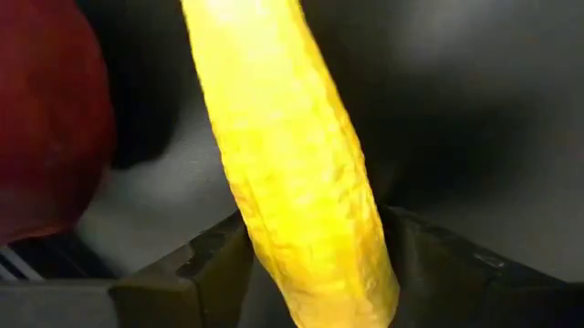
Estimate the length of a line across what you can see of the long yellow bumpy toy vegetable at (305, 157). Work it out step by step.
True span: about 3.6 cm
Edge pixels: (227, 180), (359, 142)
Span in the image = sqrt((359 - 227)^2 + (180 - 142)^2) = 137 px
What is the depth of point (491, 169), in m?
0.093
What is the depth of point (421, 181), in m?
0.099
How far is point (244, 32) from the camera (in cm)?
6.1
